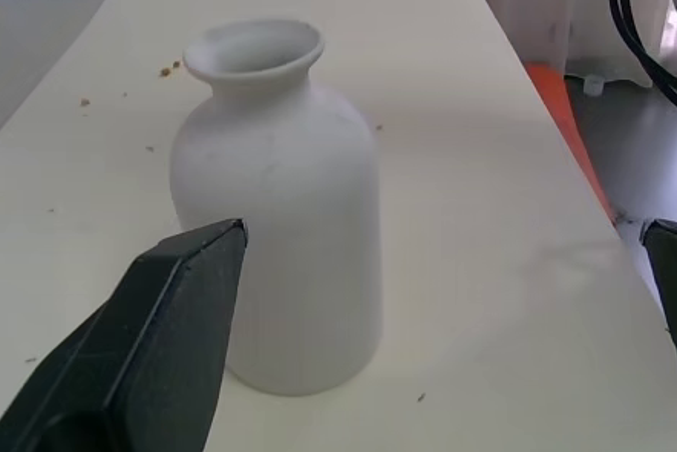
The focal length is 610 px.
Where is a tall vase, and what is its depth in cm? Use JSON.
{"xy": [273, 152], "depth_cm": 19.5}
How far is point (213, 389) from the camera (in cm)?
8.3
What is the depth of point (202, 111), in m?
0.198
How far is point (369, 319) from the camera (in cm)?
25.3
